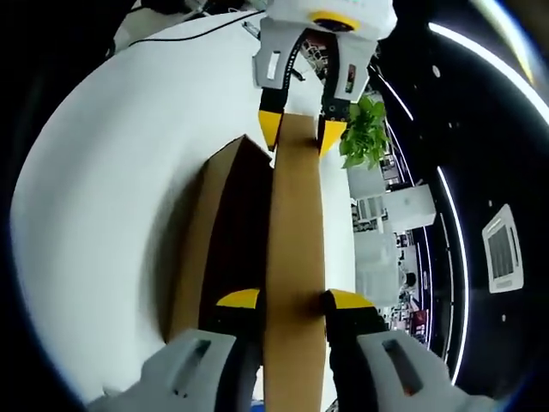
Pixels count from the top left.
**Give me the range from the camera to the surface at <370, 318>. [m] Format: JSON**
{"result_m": 0.066}

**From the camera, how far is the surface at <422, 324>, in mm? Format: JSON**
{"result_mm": 1935}

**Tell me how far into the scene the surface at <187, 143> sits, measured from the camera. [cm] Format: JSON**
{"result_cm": 24.3}

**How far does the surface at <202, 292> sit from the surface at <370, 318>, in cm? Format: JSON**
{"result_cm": 12.7}

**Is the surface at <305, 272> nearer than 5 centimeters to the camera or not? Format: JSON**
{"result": false}

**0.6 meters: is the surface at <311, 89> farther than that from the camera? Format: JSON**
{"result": true}

